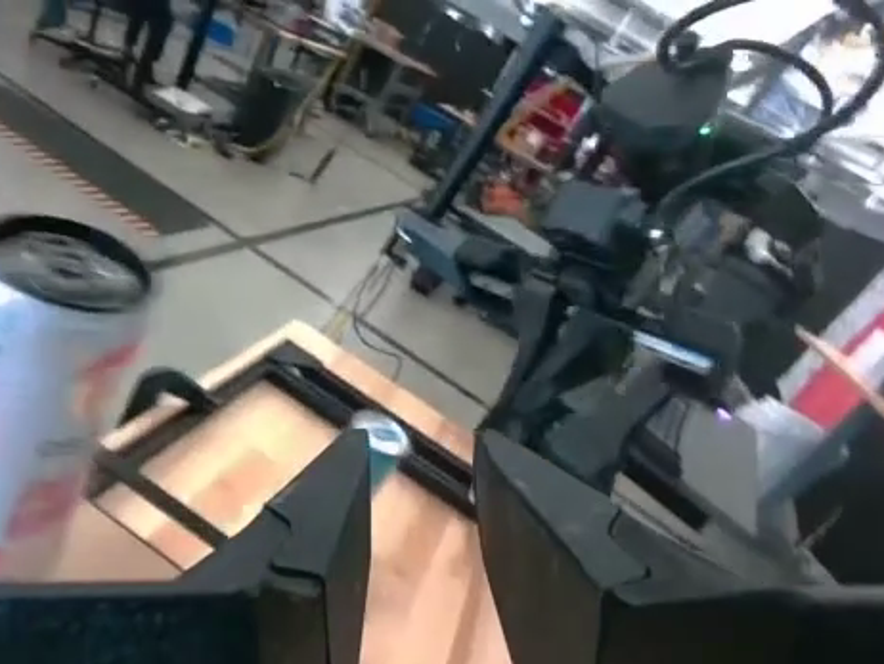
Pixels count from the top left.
| left or right the can at column 23, row 404 | Left. |
| end effector to the can at column 23, row 404 axial | 0.08m. |
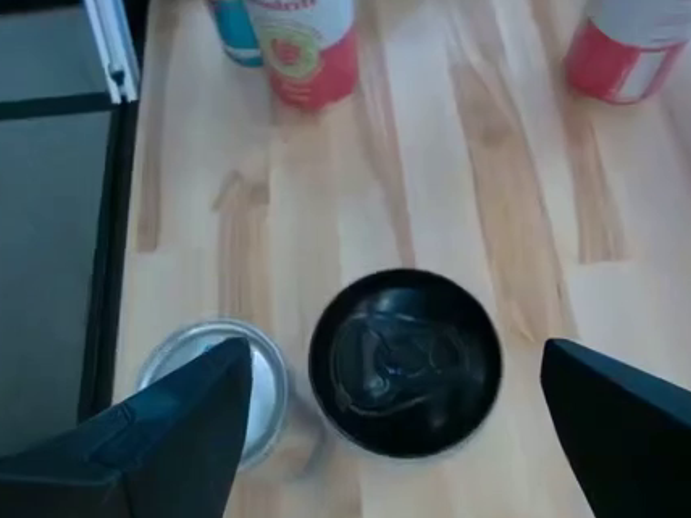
| left or right the silver-topped can at column 268, row 394 | Left. |
| end effector to the silver-topped can at column 268, row 394 axial | 0.05m. |
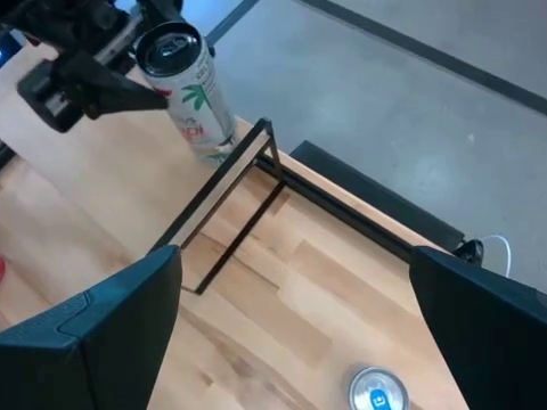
| left or right the can at column 187, row 84 | Left. |
| end effector to the can at column 187, row 84 axial | 0.23m. |
